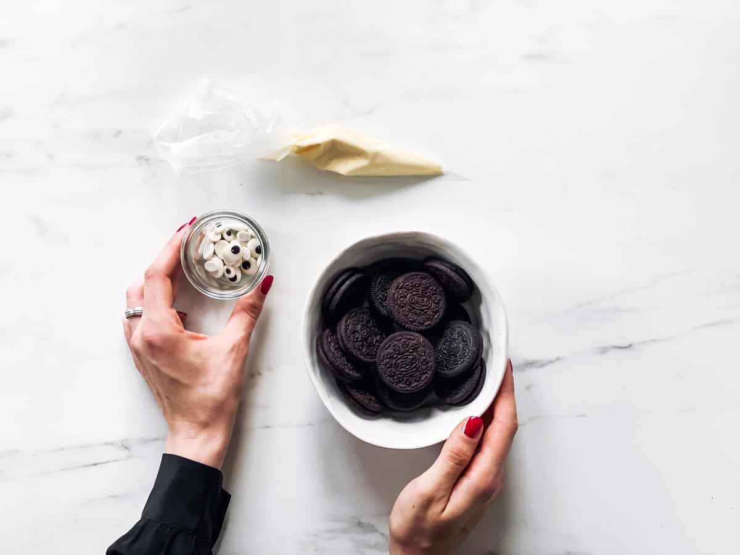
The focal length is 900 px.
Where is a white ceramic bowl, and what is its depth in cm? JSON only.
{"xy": [427, 415], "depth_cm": 69.3}
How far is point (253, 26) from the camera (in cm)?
75.8
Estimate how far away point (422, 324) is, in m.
0.678
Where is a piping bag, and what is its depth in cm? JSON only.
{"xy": [265, 137], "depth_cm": 74.5}
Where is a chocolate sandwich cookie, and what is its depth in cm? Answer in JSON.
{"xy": [417, 301], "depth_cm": 67.6}
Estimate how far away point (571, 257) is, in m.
0.757
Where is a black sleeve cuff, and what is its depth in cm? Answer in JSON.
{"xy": [189, 498], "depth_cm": 71.9}
